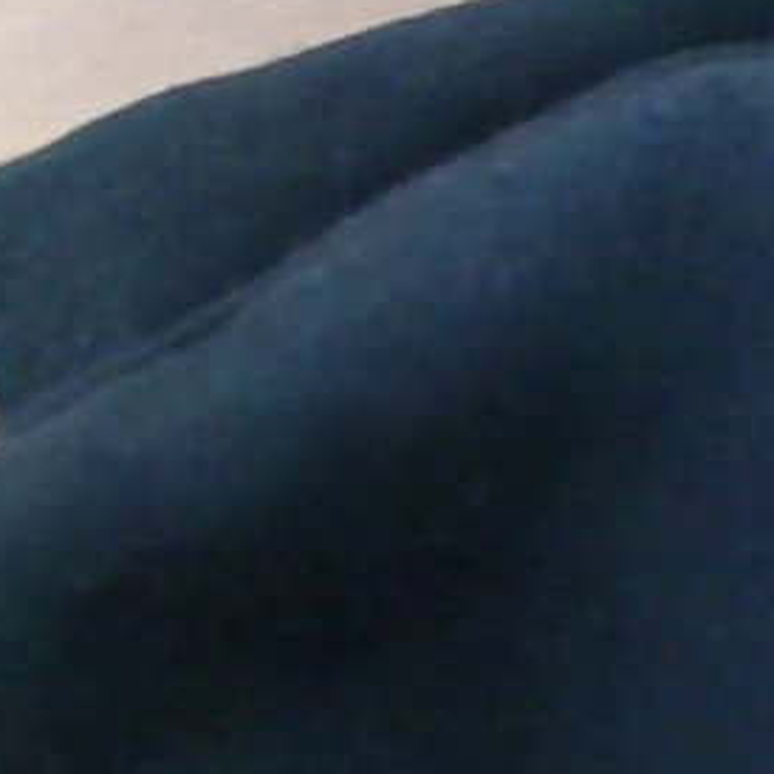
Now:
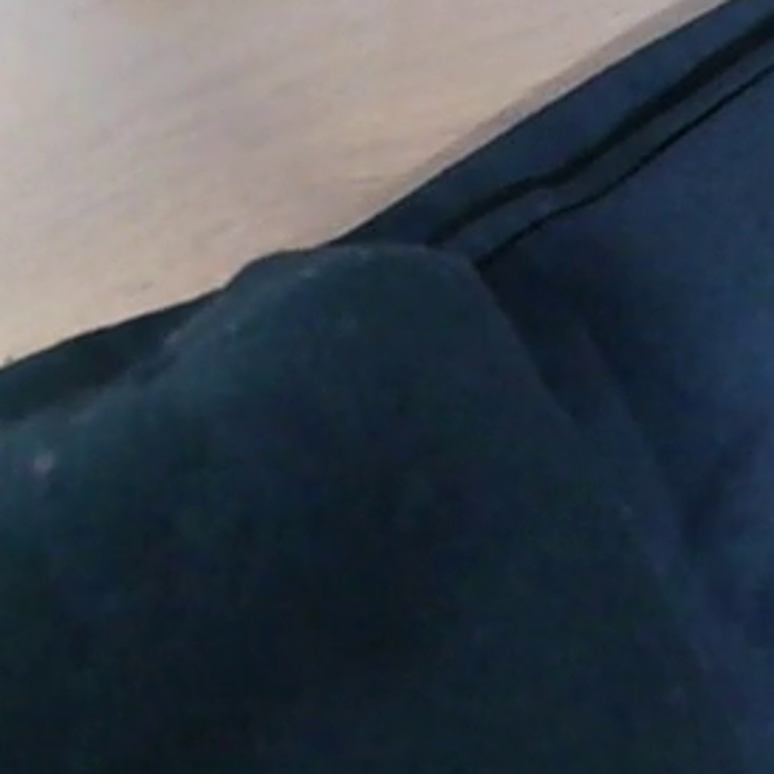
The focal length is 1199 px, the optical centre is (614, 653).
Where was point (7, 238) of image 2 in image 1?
out of view
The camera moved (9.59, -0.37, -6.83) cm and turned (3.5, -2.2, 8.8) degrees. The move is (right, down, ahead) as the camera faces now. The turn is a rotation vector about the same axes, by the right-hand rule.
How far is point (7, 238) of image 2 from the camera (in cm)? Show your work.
Match in image 1: out of view, so can't triangulate
Depth ≈ 20.6 cm
